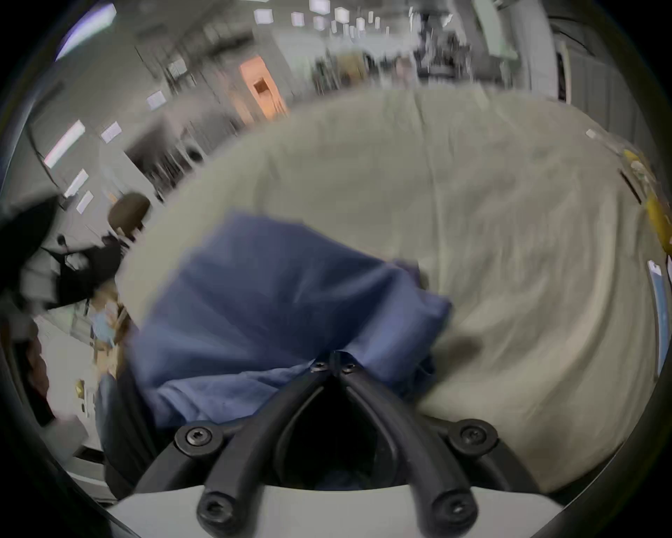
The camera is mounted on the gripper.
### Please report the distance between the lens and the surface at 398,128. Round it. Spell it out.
nine inches

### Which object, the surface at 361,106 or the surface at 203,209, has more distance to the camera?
the surface at 361,106

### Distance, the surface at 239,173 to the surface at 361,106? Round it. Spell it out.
twelve inches

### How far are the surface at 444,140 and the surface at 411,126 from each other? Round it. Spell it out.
three inches

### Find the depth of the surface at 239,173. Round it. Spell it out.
thirteen inches

